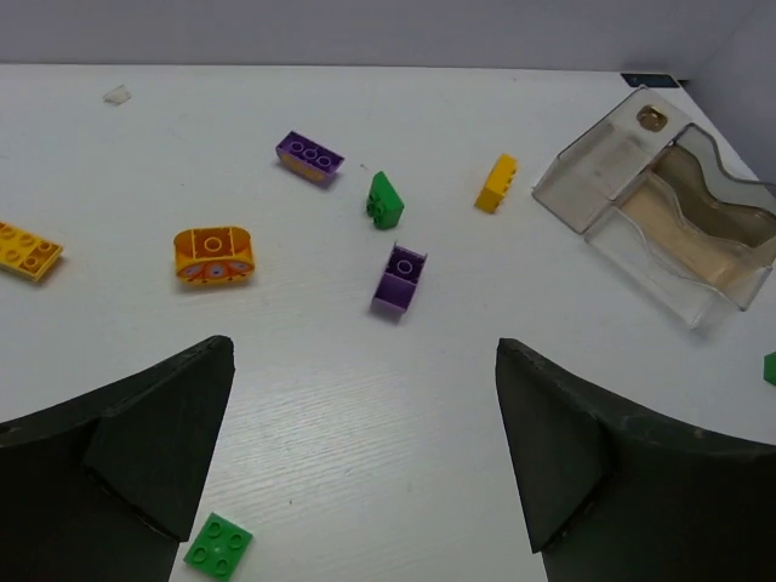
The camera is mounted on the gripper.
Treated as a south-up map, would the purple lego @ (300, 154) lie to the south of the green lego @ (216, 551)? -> yes
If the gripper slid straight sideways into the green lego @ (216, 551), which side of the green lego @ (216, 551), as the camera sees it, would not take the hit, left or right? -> left
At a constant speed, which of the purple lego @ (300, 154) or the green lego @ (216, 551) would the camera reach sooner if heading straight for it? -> the green lego
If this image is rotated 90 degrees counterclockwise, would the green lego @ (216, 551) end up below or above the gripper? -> below
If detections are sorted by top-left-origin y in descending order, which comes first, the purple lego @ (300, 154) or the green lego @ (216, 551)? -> the green lego
